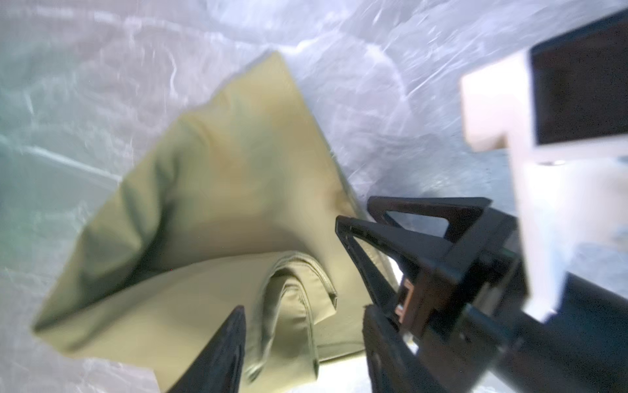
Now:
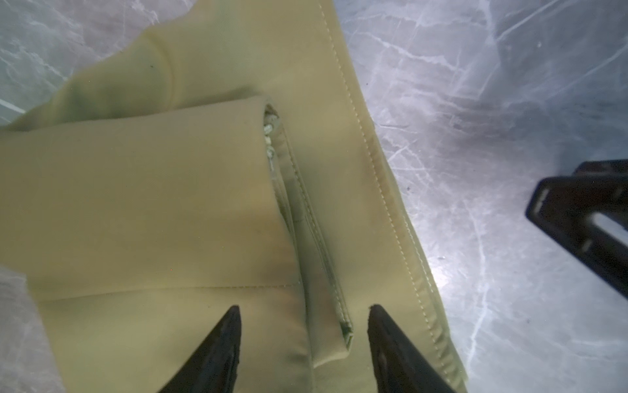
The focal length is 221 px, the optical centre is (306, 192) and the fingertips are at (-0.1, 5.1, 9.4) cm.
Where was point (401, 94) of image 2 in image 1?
[352, 136]
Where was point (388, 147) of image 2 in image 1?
[347, 171]
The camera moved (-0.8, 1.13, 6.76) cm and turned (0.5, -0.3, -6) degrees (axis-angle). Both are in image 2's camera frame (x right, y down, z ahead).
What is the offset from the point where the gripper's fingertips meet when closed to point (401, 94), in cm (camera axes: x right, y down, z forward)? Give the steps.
Match in image 1: (352, 136)
Lens distortion: small
With the camera's turn undone = (352, 136) rotated by (-0.5, 0.3, 6) degrees = (359, 143)
Shift in y = 143 − 94 = 49 px
Pixels from centre = 143 − 192 = -49 px
Depth = (focal length × move down − pixels from centre × move ahead) / shift = (221 × 1.13 − (-49) × 6.76) / 49 = (249.73 − (-331.24)) / 49 = 580.97 / 49 = 11.9 cm
Right of the camera ≈ 5.1 cm
Down from the camera ≈ -5.0 cm
Offset = (right, down, depth) − fingertips = (5.1, -5.0, 11.9) − (-0.1, 5.1, 9.4) = (5.2, -10.1, 2.5) cm
Between the fingers? no
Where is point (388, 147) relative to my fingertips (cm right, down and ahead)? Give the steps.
Match in image 1: (347, 171)
Lens distortion: small
With the camera's turn undone = (347, 171) rotated by (-0.5, 0.3, 6) degrees = (350, 177)
Shift in x = 350 − 388 = -38 px
Pixels from centre = 350 − 306 = 44 px
Depth = (focal length × move right − pixels from centre × move ahead) / shift = (221 × (-0.8) − 44 × 6.76) / (-38) = (-176.8 − 297.44) / (-38) = -474.24 / (-38) = 12.5 cm
Right of the camera ≈ 4.6 cm
Down from the camera ≈ -2.4 cm
Offset = (right, down, depth) − fingertips = (4.6, -2.4, 12.5) − (-0.1, 5.1, 9.4) = (4.7, -7.5, 3.1) cm
Between the fingers? no
